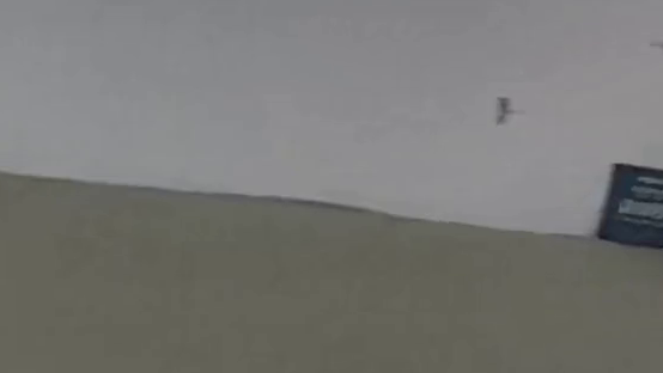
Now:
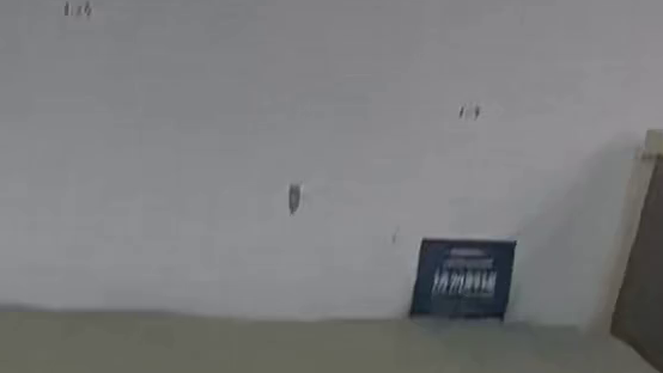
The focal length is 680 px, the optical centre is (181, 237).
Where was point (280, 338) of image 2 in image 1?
[486, 239]
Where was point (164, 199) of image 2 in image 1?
[381, 100]
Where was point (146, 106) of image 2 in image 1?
[372, 10]
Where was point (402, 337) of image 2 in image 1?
[595, 254]
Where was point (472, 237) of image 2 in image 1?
[657, 166]
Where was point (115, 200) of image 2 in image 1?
[334, 97]
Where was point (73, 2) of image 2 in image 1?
out of view
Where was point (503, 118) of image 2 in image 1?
out of view
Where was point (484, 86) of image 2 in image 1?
out of view
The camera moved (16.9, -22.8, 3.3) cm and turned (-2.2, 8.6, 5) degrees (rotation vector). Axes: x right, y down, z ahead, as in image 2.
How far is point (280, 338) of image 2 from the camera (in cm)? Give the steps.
Same point in image 1: (486, 239)
Lens distortion: too large to triangulate
Estimated depth ~ 102.6 cm
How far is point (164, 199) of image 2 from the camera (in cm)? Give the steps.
Same point in image 1: (381, 100)
Lens distortion: too large to triangulate
Estimated depth ~ 106.4 cm
